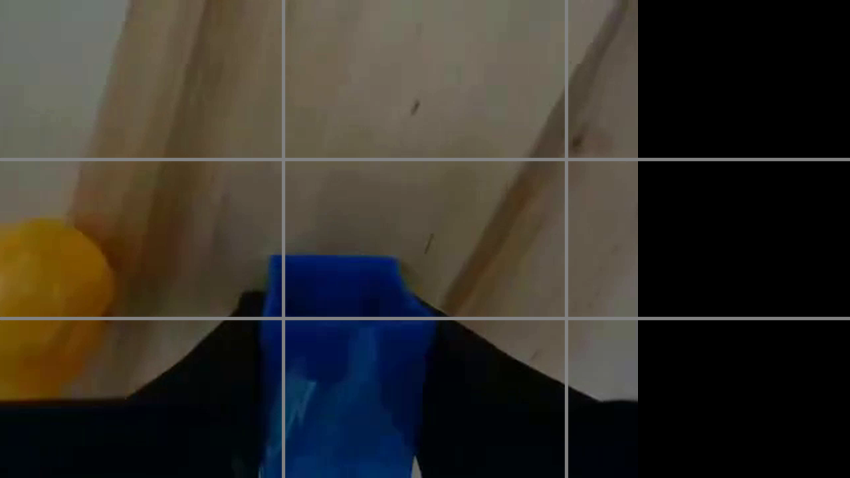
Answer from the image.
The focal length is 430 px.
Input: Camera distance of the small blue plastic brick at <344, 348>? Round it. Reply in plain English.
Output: About 8 cm.
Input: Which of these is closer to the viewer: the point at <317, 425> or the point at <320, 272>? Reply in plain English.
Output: The point at <317, 425>, by the look of it.
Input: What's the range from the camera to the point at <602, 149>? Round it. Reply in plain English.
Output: It's about 10 cm away.
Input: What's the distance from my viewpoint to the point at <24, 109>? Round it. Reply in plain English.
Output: Its depth is about 9 cm.
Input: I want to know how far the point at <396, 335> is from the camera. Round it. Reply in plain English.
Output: The depth is 8 cm.
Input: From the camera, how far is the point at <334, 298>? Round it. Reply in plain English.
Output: The camera is 10 cm from the point at <334, 298>.
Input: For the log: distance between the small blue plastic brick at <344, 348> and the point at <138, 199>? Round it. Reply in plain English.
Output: About 6 cm.
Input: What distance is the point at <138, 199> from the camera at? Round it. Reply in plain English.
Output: Close to 10 cm.
